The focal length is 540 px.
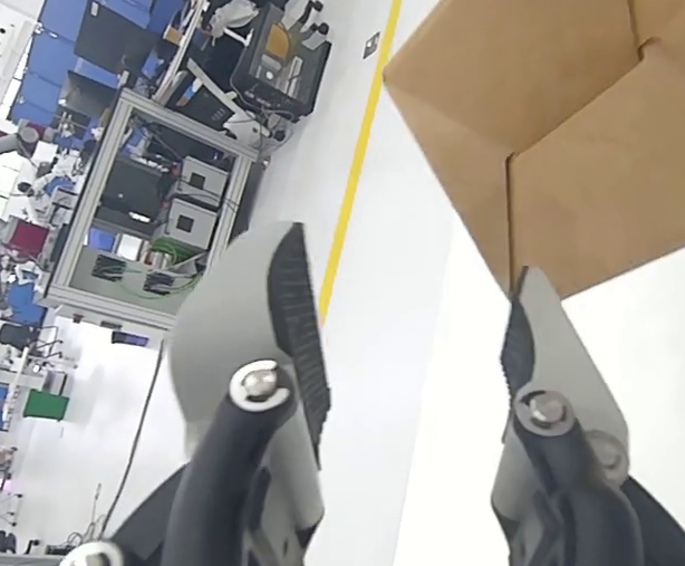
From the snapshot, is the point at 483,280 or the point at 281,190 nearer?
the point at 483,280

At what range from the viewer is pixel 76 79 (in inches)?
138.44

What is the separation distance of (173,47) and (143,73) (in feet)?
1.121

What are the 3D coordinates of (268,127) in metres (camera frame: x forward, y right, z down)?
(3.266, -0.443, -0.934)

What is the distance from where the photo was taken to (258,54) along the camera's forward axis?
9.760 ft

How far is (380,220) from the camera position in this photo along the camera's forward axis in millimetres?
2108

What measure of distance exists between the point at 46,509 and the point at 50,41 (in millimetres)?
5718

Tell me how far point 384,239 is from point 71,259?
1763 mm

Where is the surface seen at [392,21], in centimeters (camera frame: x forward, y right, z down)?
(254.3, 23.8, -126.2)

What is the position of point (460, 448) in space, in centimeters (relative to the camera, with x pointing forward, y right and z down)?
(56.2, 12.6, 17.7)

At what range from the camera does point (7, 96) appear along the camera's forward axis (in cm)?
751.6

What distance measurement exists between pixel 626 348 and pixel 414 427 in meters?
1.243

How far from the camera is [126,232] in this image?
3.461 metres

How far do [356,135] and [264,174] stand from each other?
3.394ft

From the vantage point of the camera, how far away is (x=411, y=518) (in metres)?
0.589

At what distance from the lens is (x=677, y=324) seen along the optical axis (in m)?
0.400

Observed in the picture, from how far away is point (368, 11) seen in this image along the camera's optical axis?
2.808m

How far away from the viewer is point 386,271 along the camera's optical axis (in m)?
1.967

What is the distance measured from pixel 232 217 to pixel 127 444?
205.8 cm
